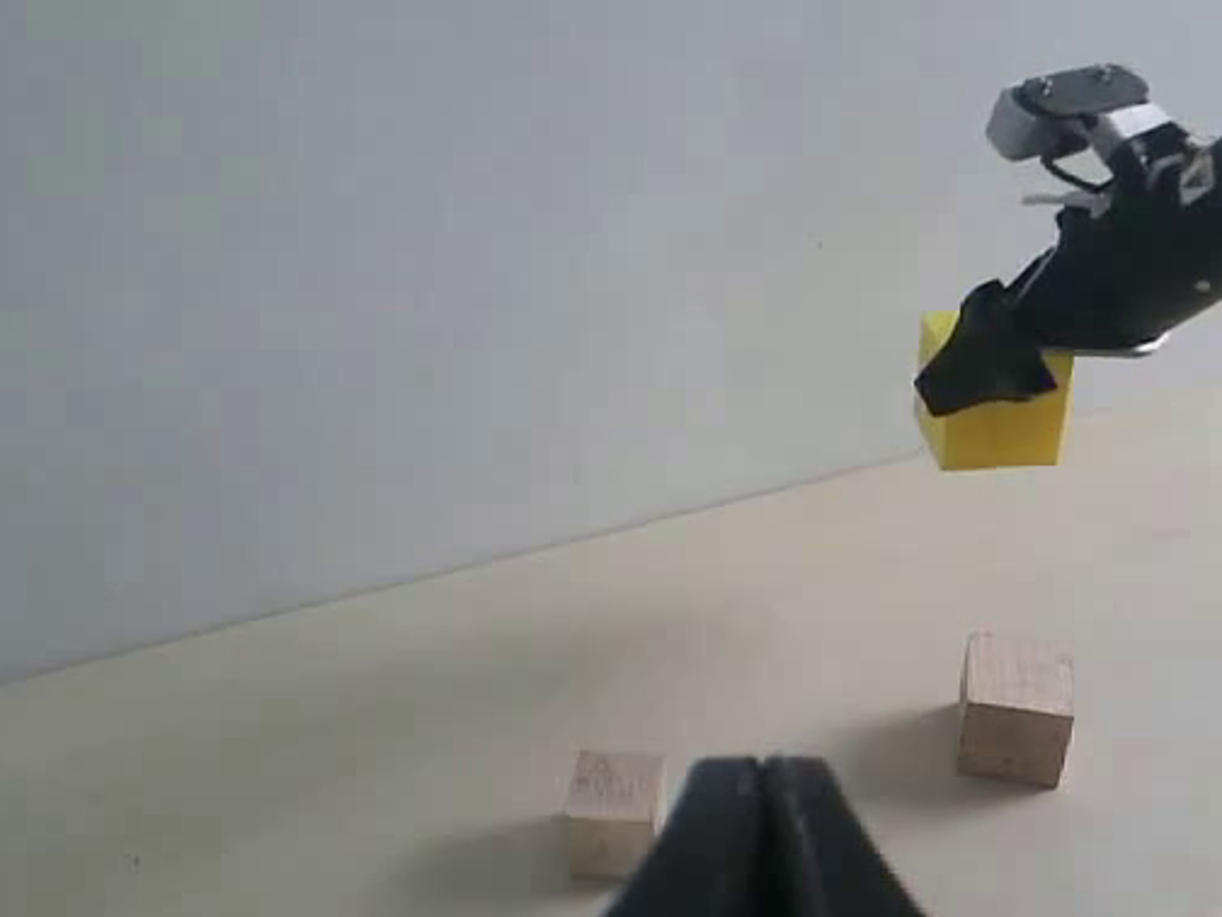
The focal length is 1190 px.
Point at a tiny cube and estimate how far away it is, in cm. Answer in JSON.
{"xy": [612, 811], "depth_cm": 50.4}
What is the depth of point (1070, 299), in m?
0.516
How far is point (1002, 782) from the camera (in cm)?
57.3
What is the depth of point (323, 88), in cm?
52.7
